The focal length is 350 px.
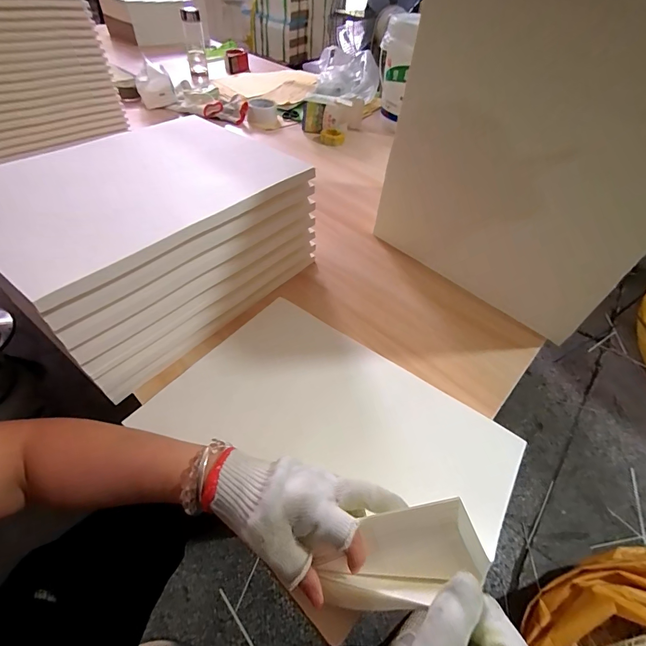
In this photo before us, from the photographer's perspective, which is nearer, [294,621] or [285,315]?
[285,315]

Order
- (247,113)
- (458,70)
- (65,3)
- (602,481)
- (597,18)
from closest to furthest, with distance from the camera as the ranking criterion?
(597,18) → (458,70) → (65,3) → (247,113) → (602,481)

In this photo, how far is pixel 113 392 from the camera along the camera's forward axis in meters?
0.400

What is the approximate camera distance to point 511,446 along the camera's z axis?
1.292 ft

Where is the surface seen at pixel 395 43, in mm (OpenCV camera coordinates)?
(194, -749, 938)

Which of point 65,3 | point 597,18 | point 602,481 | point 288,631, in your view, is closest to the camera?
point 597,18

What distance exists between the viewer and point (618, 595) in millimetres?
785

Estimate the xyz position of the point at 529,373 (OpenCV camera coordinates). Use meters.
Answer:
(0.884, 0.217, 1.496)

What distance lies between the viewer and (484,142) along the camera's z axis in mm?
477

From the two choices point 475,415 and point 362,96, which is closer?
point 475,415

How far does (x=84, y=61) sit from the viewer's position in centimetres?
74.1

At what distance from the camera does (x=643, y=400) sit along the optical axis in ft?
4.610

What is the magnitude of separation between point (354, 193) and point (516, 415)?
1079mm

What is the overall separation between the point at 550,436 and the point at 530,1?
1.325 meters

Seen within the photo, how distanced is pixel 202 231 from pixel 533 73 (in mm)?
420

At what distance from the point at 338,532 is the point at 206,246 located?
32.5cm

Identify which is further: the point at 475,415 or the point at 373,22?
the point at 373,22

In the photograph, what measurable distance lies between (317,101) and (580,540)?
148.3 cm

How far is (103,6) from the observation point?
5.066 feet

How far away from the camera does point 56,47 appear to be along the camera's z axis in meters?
0.709

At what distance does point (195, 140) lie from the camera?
0.513m

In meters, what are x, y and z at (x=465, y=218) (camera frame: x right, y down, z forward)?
(0.228, -0.166, 0.559)

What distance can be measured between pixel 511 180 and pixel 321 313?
326 millimetres
